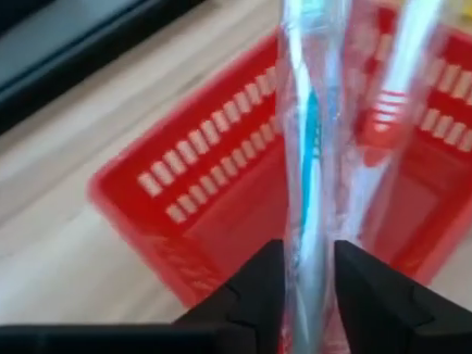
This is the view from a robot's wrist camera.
Q: left or right of the gripper, the red basket located at (199, 184)?
A: Left.
Q: What is the distance between the camera and the red basket located at (199, 184) (m)?
A: 0.167 m.
